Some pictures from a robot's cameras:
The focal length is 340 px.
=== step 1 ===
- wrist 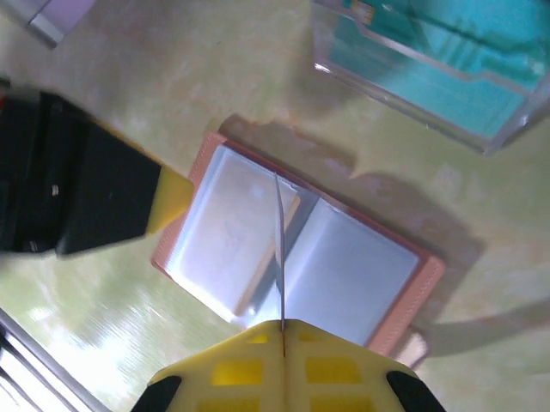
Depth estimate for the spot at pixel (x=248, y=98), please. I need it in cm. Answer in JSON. {"estimate_cm": 21}
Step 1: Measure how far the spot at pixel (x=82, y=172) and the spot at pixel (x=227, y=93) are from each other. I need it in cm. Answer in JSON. {"estimate_cm": 11}
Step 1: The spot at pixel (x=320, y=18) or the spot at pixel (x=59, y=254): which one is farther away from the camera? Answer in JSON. {"estimate": "spot at pixel (x=320, y=18)"}
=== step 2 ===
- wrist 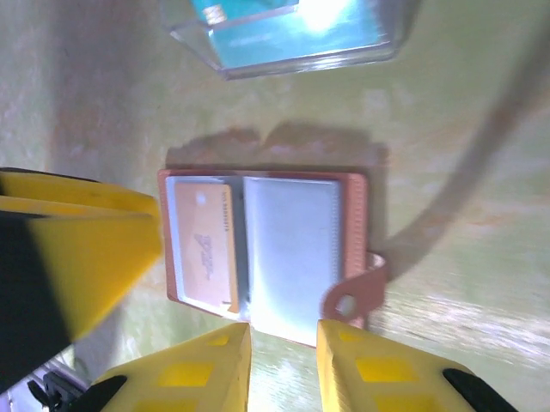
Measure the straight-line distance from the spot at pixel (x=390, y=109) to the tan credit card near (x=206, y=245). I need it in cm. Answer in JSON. {"estimate_cm": 14}
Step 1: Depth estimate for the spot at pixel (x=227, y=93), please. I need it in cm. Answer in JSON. {"estimate_cm": 21}
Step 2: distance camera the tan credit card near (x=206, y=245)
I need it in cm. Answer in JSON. {"estimate_cm": 22}
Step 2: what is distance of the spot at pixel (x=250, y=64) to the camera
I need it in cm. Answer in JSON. {"estimate_cm": 19}
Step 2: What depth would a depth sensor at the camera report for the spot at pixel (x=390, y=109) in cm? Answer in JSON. {"estimate_cm": 16}
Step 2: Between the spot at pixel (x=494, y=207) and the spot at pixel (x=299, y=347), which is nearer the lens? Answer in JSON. {"estimate": "spot at pixel (x=494, y=207)"}
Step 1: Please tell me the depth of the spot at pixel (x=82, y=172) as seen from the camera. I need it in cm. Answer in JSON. {"estimate_cm": 13}
